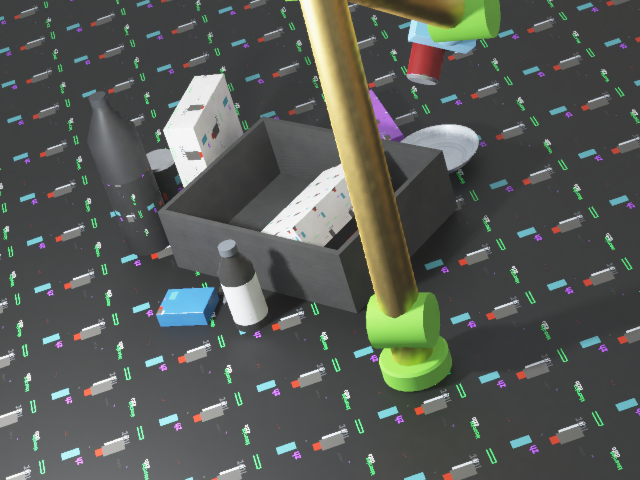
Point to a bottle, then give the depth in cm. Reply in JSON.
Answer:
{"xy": [126, 177], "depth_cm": 336.0}

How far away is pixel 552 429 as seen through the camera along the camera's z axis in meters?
2.806

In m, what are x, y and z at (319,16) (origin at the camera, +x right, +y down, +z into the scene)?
(-0.001, -0.306, 2.661)

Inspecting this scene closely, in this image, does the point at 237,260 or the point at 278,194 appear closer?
the point at 237,260

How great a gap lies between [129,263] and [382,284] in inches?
28.13

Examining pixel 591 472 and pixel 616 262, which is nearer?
pixel 591 472

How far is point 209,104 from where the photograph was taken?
11.281 ft

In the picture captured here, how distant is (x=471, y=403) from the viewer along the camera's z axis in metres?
2.899

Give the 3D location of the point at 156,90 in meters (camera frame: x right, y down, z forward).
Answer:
(-0.331, -0.303, 3.938)

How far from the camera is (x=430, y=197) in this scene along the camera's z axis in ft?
10.680

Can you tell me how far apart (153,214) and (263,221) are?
0.638 ft

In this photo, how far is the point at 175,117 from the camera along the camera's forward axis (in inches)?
134.48

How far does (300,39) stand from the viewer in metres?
3.955

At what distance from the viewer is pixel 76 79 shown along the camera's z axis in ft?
13.342

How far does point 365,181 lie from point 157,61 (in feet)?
4.412

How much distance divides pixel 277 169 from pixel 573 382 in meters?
0.875

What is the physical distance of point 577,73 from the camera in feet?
11.727

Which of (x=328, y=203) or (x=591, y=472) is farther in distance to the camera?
(x=328, y=203)
